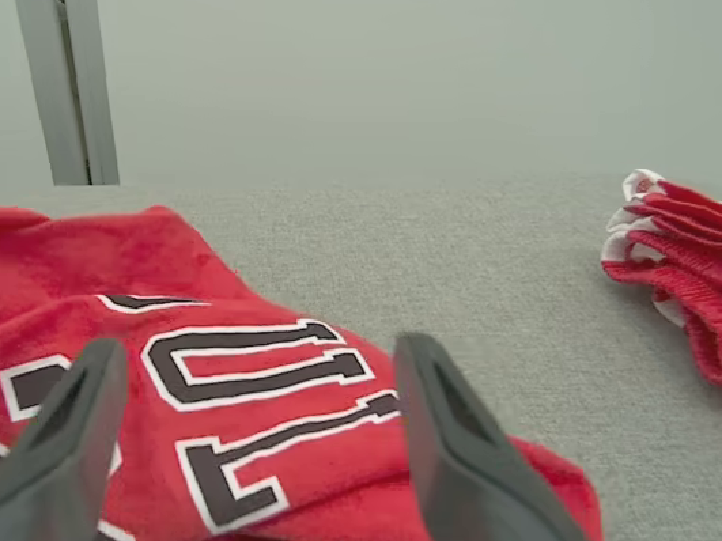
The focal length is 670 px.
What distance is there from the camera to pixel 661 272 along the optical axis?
12.56 inches

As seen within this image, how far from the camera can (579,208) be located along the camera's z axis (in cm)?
44.0

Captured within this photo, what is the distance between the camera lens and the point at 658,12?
74.4 centimetres

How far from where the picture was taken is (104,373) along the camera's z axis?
0.091 metres

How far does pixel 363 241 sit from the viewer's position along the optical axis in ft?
1.229

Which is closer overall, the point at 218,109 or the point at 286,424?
the point at 286,424

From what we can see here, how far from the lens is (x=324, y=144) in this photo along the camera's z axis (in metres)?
0.756

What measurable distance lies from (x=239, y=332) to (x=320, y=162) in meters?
0.583

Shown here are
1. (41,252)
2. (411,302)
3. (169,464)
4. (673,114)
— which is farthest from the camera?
(673,114)

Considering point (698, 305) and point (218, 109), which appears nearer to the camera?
point (698, 305)

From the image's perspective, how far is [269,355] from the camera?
0.196 metres

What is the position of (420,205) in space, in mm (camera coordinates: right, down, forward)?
(35, -39, 428)

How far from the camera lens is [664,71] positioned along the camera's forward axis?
0.778 metres

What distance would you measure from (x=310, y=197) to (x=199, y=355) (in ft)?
0.831

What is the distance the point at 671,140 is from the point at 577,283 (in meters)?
0.546

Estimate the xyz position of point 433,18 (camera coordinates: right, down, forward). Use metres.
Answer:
(0.069, -0.252, 0.706)

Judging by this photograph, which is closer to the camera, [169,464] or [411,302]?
[169,464]

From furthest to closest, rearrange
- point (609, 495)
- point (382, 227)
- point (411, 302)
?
1. point (382, 227)
2. point (411, 302)
3. point (609, 495)

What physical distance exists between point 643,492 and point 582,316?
0.102 meters

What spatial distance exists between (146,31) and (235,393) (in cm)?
58.3

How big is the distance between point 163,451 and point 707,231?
242mm

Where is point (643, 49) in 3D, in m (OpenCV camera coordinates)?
(0.286, -0.227, 0.761)

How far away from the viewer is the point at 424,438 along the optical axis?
0.092 meters
